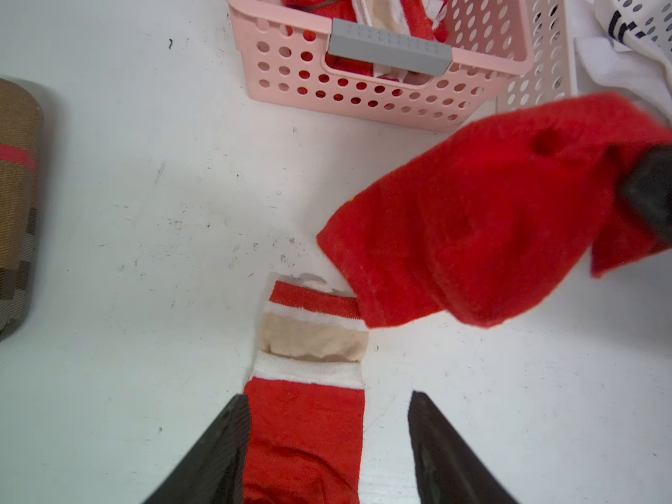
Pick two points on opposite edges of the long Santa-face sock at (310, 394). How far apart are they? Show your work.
Physical span ≈ 7.9 cm
Edges: (244, 391), (364, 397)
Span in pixels = √((364 − 244)² + (397 − 391)²) = 120 px
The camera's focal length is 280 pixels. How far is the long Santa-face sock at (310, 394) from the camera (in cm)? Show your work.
Depth = focal length × physical span ÷ span in pixels = 280 × 7.9 ÷ 120 = 18.4 cm
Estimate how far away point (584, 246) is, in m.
0.10
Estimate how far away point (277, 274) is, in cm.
20.9
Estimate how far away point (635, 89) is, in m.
0.24
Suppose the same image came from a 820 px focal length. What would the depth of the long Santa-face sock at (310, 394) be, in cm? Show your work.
Depth = focal length × physical span ÷ span in pixels = 820 × 7.9 ÷ 120 = 54.0 cm
